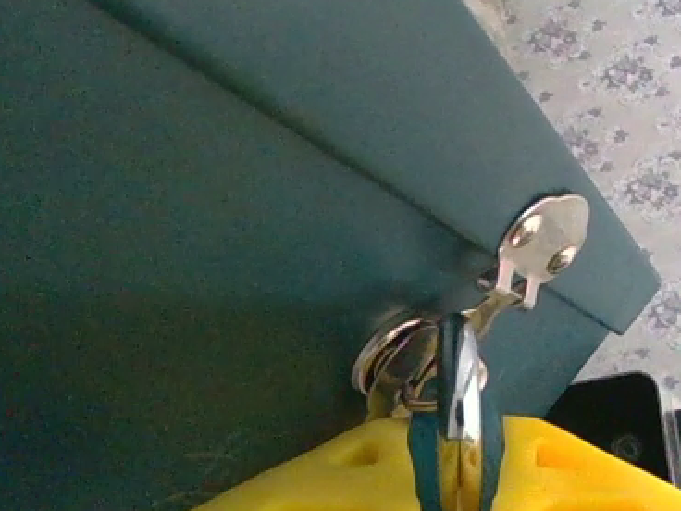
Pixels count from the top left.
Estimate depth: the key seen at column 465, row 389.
8.0 cm.
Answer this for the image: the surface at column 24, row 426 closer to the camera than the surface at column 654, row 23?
Yes.
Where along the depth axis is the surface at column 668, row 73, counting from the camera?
64.2 cm.
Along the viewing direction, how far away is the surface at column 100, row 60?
5.5 cm.
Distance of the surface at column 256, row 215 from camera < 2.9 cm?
No.
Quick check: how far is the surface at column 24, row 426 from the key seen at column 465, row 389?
4.3 cm.
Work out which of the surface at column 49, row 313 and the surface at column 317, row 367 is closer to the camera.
The surface at column 49, row 313.
